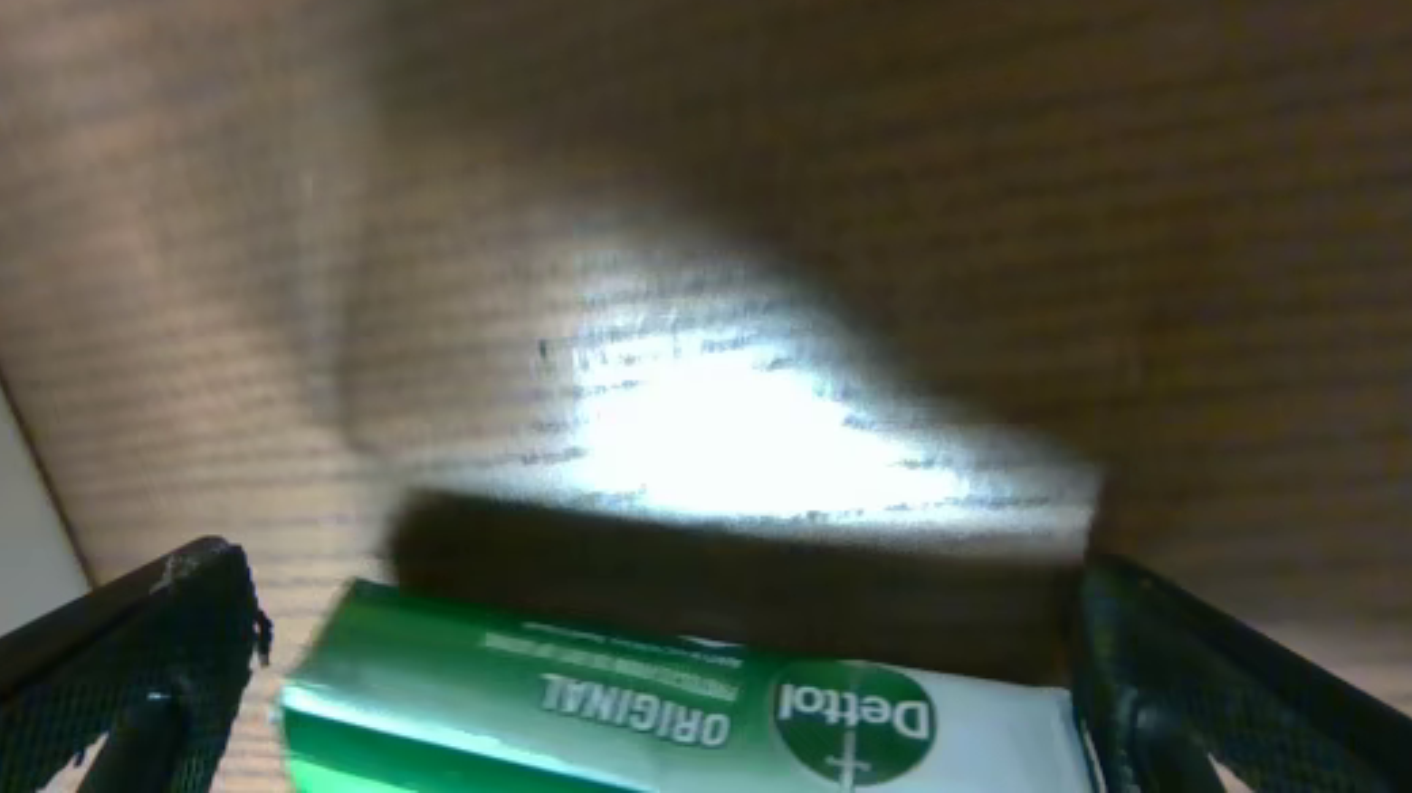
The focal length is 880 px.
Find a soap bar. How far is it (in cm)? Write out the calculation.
Position in the image: (452, 696)
Edges: (286, 687), (1016, 687)
Span in the image = 1016 - 286 = 730 px
Real span ≈ 8.2 cm
Depth = focal length * real span / span in the image = 880 * 8.2 / 730 = 9.9 cm
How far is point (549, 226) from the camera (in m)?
0.096
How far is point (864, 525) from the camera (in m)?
0.099
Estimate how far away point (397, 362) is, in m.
0.107
